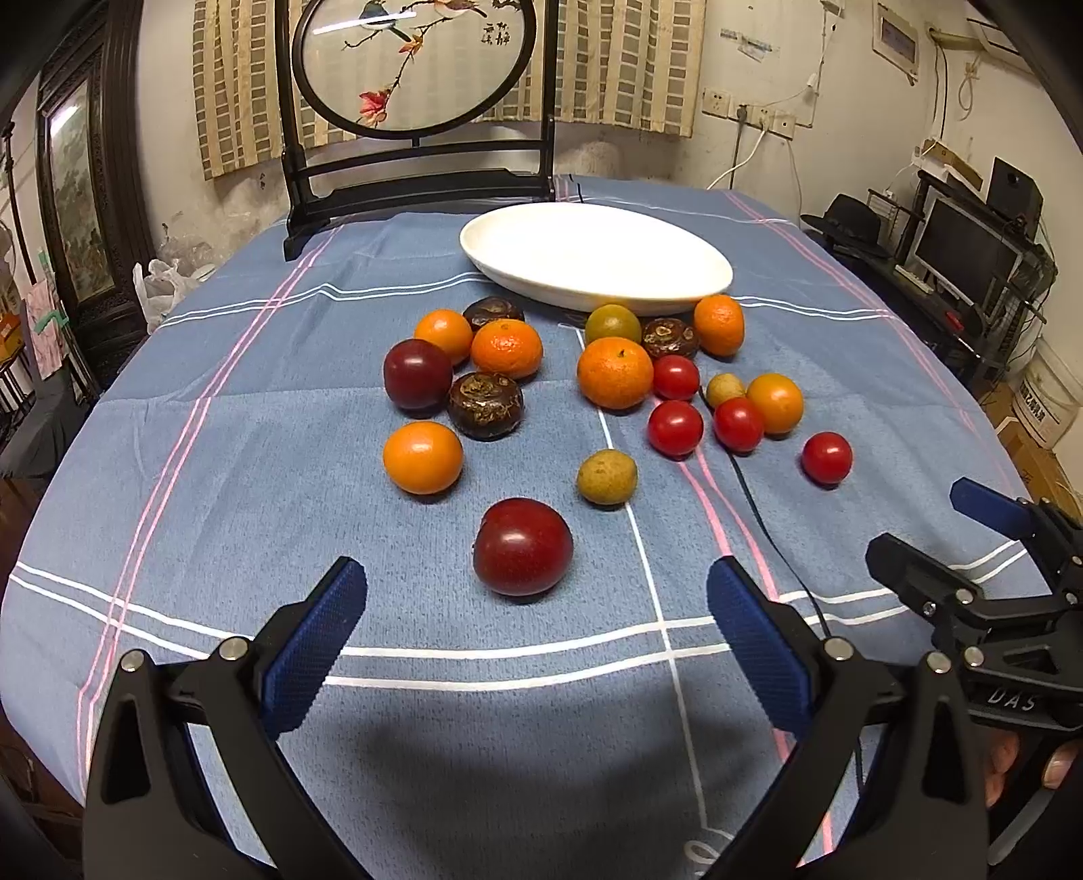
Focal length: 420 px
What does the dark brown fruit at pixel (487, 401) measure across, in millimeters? Around 40 millimeters across.
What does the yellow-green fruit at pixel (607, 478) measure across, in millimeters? Around 27 millimeters across.
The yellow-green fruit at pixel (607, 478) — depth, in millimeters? Around 183 millimeters.
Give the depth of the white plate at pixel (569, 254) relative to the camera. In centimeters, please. The white plate at pixel (569, 254) sits about 38.9 centimeters away.
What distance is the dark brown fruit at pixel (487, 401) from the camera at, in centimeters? Close to 21.8 centimeters.
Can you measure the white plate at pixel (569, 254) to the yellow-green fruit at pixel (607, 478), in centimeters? Around 29.3 centimeters, point to point.
